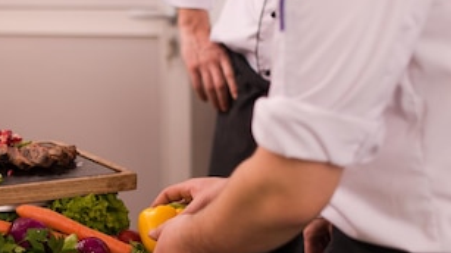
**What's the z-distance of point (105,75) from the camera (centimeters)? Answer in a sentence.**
The depth of point (105,75) is 462 cm.

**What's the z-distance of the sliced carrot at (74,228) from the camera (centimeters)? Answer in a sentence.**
The depth of the sliced carrot at (74,228) is 292 cm.

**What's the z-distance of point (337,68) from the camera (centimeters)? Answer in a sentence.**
The depth of point (337,68) is 220 cm.

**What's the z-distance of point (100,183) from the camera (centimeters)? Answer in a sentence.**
The depth of point (100,183) is 302 cm.

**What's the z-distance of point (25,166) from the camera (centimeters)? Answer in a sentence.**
The depth of point (25,166) is 302 cm.

